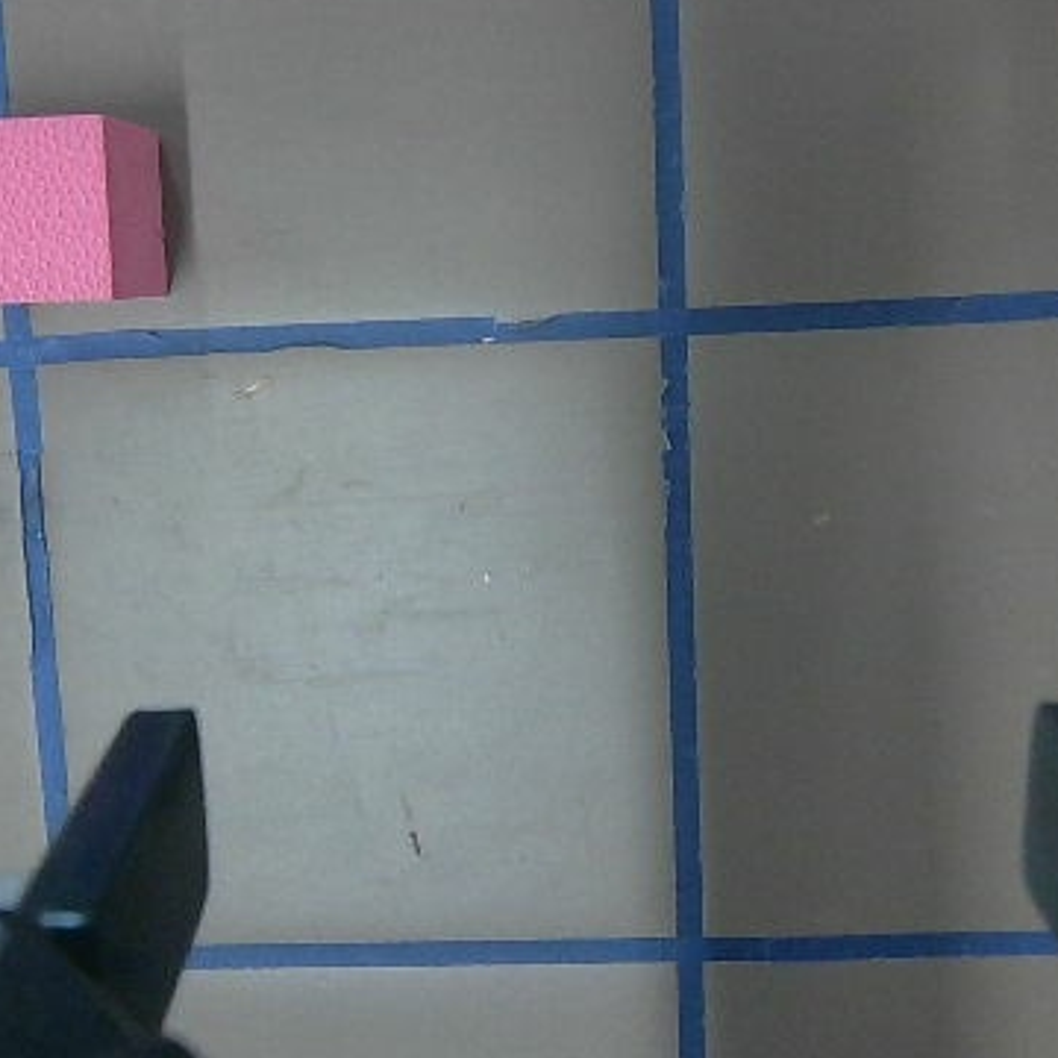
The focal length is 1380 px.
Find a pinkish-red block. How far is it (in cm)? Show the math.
Location: (42, 210)
Opposite edges: (41, 120), (49, 302)
Size in pixels = √((49 − 41)² + (302 − 120)²) = 182 px
Physical size ≈ 5.8 cm
Depth = focal length × physical size ÷ size in pixels = 1380 × 5.8 ÷ 182 = 44.0 cm
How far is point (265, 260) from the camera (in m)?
0.498
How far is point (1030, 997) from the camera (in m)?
0.515
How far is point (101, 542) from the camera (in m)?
0.515
